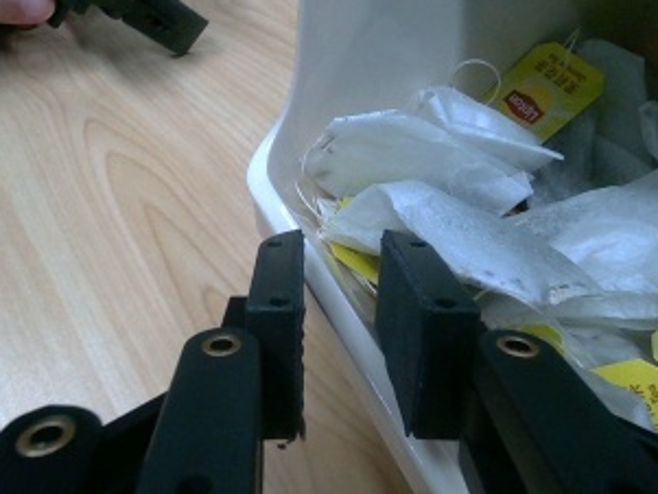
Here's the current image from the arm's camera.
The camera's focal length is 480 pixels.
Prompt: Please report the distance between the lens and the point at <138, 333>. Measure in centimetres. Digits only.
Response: 16

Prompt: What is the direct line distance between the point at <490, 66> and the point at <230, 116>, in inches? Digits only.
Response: 5

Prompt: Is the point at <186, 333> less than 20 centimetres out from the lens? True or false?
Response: true

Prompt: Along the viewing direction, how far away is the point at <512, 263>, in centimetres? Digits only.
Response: 10

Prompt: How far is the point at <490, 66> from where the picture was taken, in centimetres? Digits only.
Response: 14

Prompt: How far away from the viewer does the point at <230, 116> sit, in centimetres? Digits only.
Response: 23

